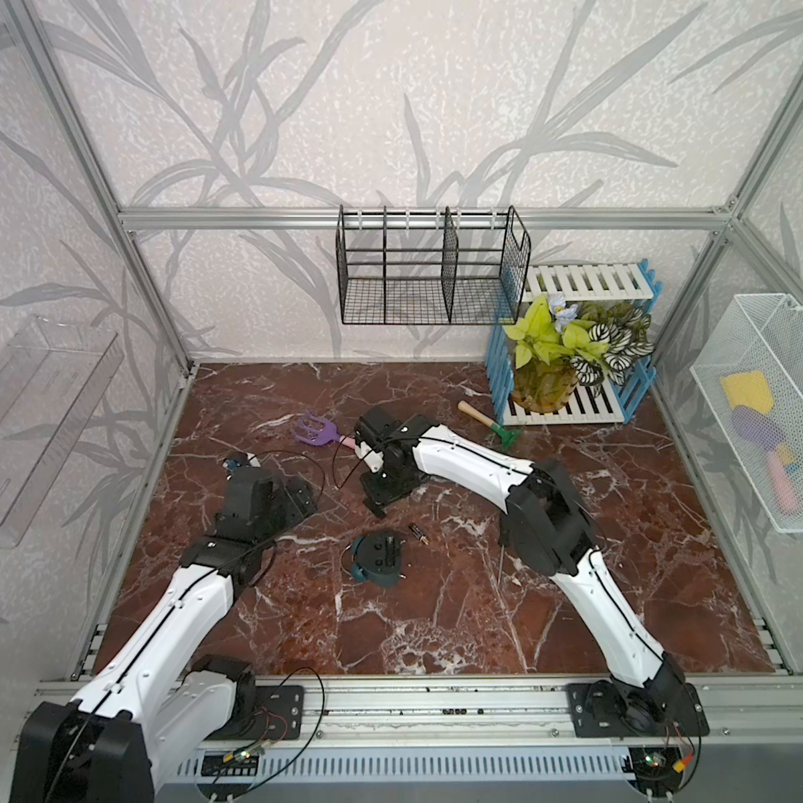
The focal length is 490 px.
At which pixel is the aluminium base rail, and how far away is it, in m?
(326, 710), 0.766 m
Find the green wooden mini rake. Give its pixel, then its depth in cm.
(506, 437), 108.8 cm
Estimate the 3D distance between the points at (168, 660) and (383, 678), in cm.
42.9
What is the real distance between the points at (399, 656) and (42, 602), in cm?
58.1
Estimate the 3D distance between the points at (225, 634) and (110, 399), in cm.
50.7
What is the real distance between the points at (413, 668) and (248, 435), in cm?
58.7
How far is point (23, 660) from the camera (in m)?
0.750
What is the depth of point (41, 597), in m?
0.790
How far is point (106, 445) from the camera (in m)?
0.962
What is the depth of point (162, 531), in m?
0.948
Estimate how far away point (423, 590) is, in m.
0.876
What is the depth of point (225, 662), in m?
0.677
